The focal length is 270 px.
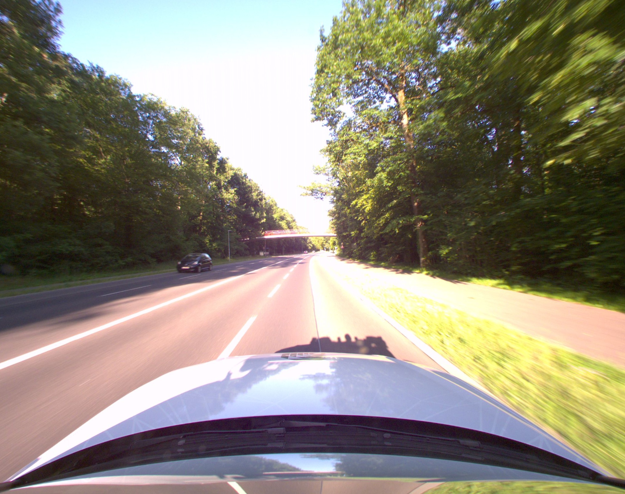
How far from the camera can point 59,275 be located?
53.3ft

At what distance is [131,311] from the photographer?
22.0 feet

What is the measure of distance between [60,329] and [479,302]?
974 centimetres

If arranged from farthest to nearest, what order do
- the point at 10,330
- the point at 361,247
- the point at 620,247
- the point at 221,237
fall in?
the point at 221,237 → the point at 361,247 → the point at 620,247 → the point at 10,330

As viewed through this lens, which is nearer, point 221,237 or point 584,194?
point 584,194

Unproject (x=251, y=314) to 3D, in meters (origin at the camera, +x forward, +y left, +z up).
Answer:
(6.39, 1.48, -1.60)

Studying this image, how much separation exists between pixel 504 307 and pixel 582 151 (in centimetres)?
382

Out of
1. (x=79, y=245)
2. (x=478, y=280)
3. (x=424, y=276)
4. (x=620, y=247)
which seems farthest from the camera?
(x=79, y=245)

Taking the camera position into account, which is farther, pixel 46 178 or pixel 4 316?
pixel 46 178

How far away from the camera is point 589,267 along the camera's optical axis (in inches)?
315

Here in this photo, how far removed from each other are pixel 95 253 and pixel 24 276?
518 cm

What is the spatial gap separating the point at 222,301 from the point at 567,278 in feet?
36.7

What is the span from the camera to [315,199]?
45656 millimetres

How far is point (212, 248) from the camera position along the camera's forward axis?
46645 millimetres

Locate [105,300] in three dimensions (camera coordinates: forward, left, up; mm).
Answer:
(7955, 6349, -1632)

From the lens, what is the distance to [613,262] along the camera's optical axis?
25.2 feet

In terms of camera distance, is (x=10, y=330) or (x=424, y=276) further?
(x=424, y=276)

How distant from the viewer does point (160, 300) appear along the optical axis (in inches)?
320

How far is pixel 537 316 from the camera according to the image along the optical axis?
19.6ft

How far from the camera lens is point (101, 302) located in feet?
25.4

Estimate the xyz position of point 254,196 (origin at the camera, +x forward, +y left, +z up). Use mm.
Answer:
(62387, 13552, 11430)

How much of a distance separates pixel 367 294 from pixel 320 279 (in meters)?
5.42

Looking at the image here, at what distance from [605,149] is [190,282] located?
1446 cm
